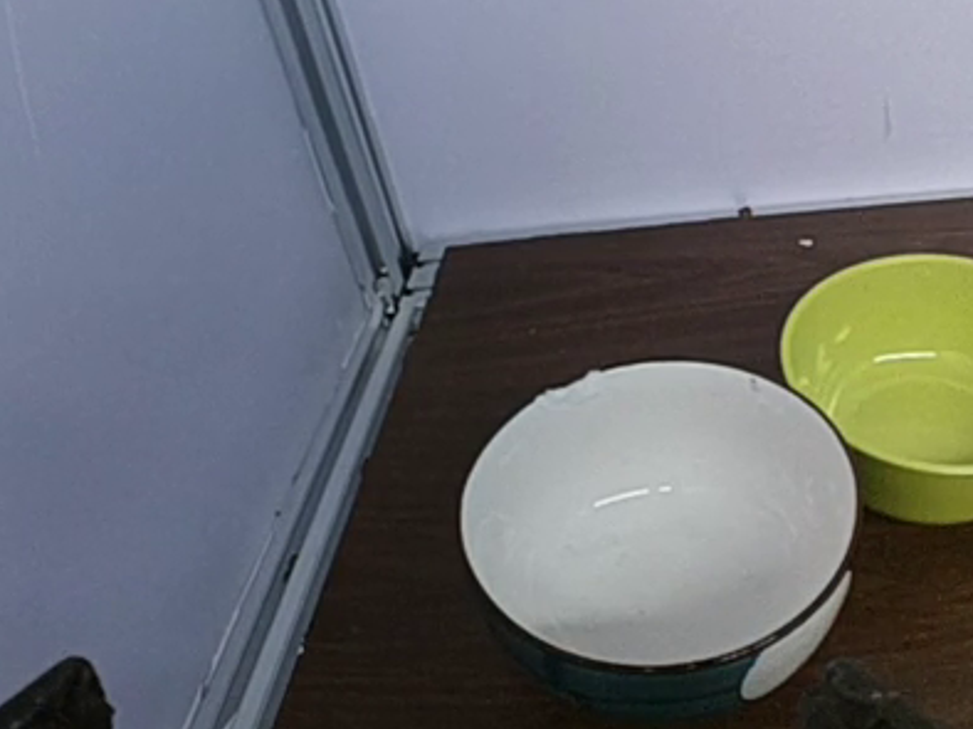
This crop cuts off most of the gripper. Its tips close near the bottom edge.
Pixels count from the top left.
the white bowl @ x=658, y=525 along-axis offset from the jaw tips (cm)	14
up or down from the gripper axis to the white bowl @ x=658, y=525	down
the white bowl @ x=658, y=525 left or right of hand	right
